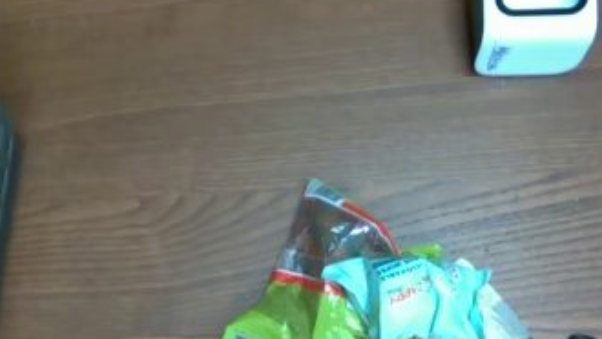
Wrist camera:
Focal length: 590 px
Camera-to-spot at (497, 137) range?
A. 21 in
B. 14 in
A
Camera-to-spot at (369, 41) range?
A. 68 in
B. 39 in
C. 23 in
C
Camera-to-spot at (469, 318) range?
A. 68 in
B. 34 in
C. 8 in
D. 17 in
D
